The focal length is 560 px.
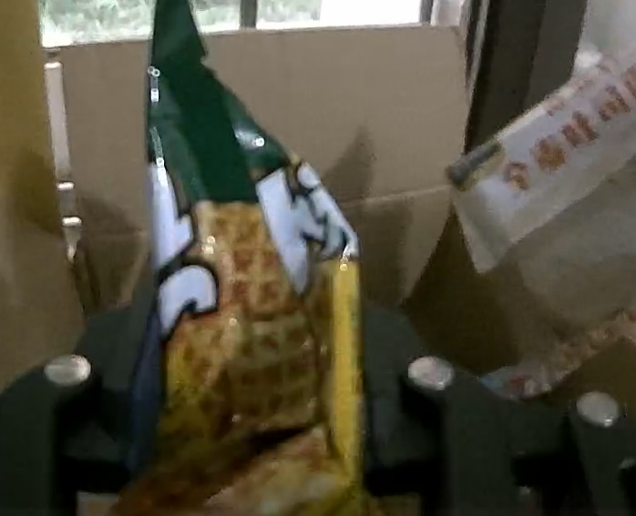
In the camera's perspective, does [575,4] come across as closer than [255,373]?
No

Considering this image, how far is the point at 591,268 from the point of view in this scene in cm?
18.1

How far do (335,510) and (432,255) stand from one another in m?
0.358

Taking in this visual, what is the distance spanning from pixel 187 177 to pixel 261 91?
227 mm

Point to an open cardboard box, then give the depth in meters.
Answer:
[276, 96], 0.314 meters

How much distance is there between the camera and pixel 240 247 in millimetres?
97

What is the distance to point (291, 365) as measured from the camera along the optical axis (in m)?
0.092

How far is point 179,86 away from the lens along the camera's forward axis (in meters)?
0.097

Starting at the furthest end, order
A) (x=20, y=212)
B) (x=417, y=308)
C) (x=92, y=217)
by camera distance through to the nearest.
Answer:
(x=417, y=308)
(x=92, y=217)
(x=20, y=212)

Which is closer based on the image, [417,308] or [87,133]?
[87,133]

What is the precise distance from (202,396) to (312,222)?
0.037m

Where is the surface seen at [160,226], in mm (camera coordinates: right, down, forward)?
(-28, -5, 96)

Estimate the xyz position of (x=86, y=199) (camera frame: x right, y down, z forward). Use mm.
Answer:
(-129, -30, 293)

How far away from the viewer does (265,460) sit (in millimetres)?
80

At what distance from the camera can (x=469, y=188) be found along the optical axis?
221 millimetres

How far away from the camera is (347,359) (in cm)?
9.0

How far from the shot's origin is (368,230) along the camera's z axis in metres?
0.381

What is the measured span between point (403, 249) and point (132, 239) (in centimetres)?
19.2
